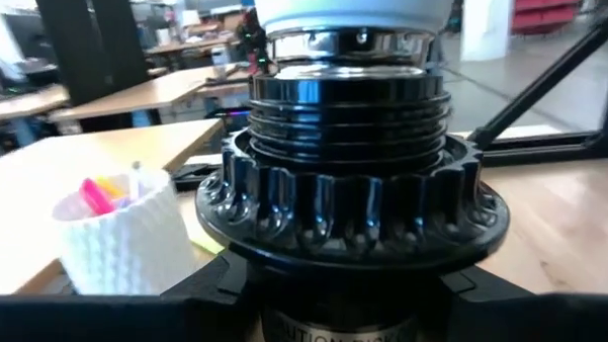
Looking at the spot at pixel column 401, row 40 and the spot at pixel column 65, row 262, what sits nearer the lens is the spot at pixel column 401, row 40.
Relative to the socket located at column 350, row 179, the spot at pixel column 151, row 285 is further back by 261 mm.
The range from the camera to the spot at pixel column 471, row 50 is 4418 mm.
The spot at pixel column 266, row 180 sits 62 mm from the camera.
The camera is separated from the spot at pixel column 136, row 95 by 2317 mm.
Straight-line distance, the spot at pixel column 65, row 262 to the spot at pixel column 151, row 285: 81 mm.
The spot at pixel column 66, row 34 appears at a camera distance of 2065 mm.
